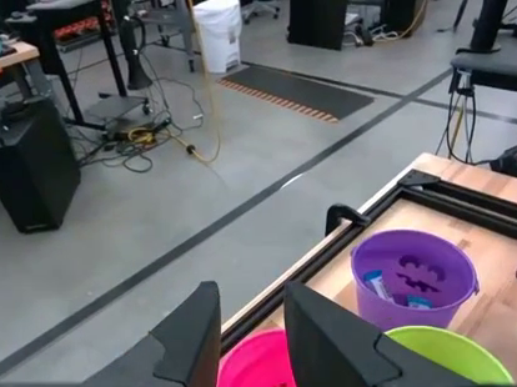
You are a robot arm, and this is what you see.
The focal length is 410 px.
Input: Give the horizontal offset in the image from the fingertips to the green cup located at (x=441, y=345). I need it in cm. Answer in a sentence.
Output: The left-right offset of the green cup located at (x=441, y=345) with respect to the end effector is 24.1 cm right.
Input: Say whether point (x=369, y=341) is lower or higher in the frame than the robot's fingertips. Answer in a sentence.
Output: Point (x=369, y=341) is lower in the frame.
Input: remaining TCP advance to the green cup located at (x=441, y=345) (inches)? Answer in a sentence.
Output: The along-axis distance from the fingertips to the green cup located at (x=441, y=345) works out to 11.1 in.
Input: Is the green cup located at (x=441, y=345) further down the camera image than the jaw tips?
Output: Yes.
